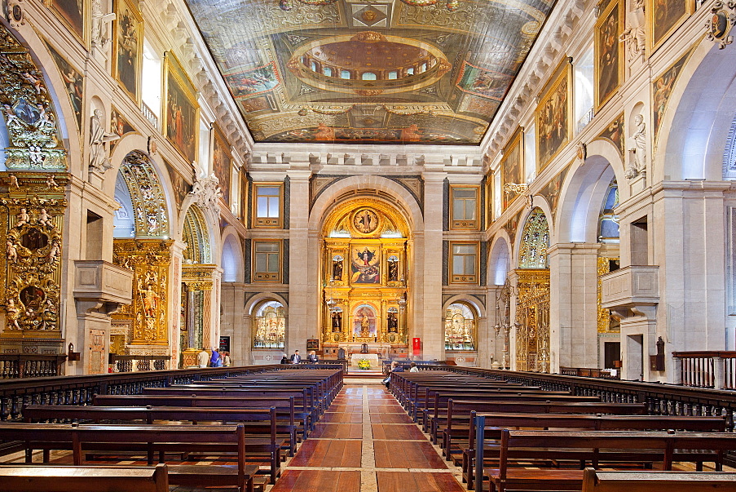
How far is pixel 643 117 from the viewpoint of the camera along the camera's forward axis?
582 inches

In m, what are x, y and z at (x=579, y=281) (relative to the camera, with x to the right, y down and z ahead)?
(6.00, 1.02, 20.82)

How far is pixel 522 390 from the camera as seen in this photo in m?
9.73

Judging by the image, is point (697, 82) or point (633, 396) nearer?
point (633, 396)

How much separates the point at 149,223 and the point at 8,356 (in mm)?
10099

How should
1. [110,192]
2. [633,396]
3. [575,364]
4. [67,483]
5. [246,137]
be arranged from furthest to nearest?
[246,137]
[575,364]
[110,192]
[633,396]
[67,483]

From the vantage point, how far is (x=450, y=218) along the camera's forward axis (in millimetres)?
34830

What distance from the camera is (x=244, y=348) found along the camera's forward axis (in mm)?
34572

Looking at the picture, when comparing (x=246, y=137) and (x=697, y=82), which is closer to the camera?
(x=697, y=82)

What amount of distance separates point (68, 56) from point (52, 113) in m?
1.12

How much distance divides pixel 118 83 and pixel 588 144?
1131 cm

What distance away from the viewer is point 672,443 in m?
3.90

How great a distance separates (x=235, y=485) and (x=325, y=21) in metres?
20.0

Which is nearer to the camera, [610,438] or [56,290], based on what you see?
[610,438]

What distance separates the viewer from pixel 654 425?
5270mm

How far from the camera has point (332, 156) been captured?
34571 millimetres

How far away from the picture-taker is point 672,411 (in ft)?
27.2

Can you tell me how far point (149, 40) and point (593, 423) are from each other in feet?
56.3

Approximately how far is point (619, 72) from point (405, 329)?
24.5 m

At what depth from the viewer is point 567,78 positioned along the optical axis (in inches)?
813

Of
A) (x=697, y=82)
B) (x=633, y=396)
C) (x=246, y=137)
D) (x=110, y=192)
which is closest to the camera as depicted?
(x=633, y=396)

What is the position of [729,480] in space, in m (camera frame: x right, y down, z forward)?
(1.26, 0.82, 2.55)

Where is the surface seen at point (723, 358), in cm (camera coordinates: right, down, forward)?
(545, 173, 1125)
